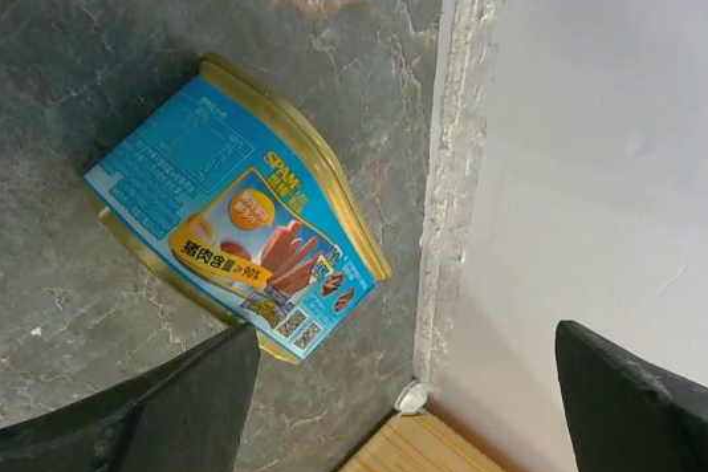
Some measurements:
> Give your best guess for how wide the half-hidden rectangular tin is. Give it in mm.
50 millimetres
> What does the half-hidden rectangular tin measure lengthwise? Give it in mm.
91 millimetres
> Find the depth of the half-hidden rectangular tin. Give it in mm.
123 millimetres
